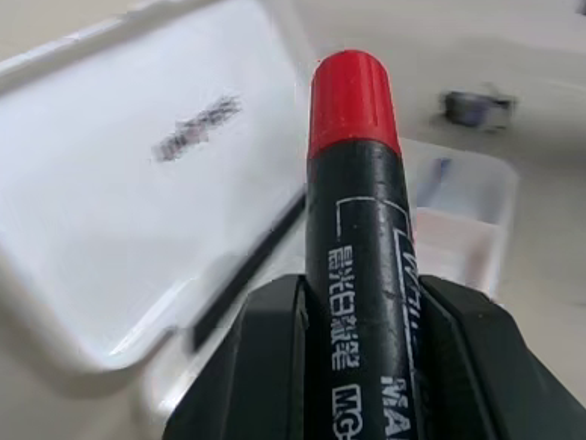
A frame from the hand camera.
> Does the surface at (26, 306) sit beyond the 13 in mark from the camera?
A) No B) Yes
A)
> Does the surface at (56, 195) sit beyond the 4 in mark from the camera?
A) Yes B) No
A)
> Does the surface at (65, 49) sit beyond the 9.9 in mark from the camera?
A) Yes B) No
B)
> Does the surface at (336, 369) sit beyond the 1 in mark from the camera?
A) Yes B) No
A)
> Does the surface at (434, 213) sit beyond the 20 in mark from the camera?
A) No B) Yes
A)
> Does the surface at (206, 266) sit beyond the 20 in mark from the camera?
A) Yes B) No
B)
